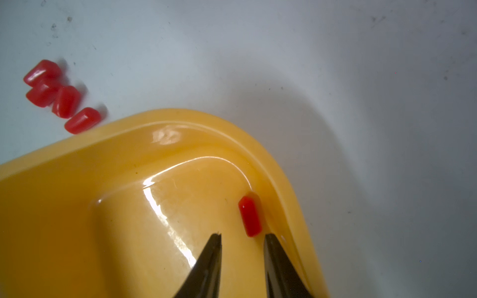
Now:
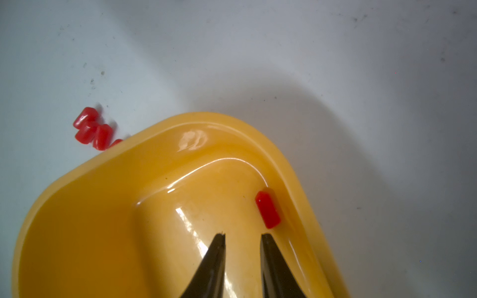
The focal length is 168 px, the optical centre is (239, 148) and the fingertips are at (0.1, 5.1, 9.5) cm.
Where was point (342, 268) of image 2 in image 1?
[325, 271]
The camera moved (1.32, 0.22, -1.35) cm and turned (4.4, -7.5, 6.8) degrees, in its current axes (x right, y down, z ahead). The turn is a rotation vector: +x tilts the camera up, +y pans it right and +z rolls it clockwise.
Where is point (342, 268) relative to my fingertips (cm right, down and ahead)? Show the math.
Same point in image 1: (325, 271)
Lens distortion: small
Without the rotation = (325, 271) rotated by (-4.4, 7.5, -6.8) degrees = (379, 290)
Disparity in x = 379 - 342 = 37 px
Pixels from centre = 379 - 239 = 140 px
Depth = (focal length × move right - pixels from centre × move ahead) / disparity = (168 × 1.32 - 140 × (-1.35)) / 37 = (221.76 - (-189)) / 37 = 410.76 / 37 = 11.1 cm
Right of the camera ≈ 6.9 cm
Down from the camera ≈ 7.4 cm
Offset = (right, down, depth) - fingertips = (6.9, 7.4, 11.1) - (0.1, 5.1, 9.5) = (6.8, 2.3, 1.6) cm
Would closing now pinch that exact spot? no
